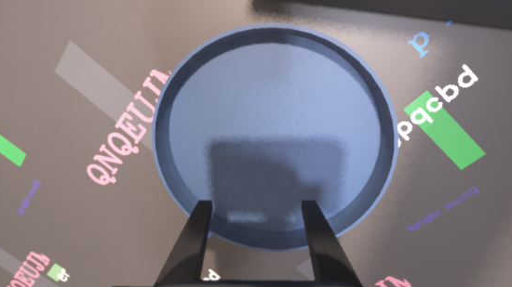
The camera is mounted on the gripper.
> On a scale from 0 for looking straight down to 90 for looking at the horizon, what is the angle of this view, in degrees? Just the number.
22
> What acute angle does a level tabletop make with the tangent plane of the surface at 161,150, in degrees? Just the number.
85
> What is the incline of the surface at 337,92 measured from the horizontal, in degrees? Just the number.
0
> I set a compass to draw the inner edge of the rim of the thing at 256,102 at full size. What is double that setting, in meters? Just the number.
0.12
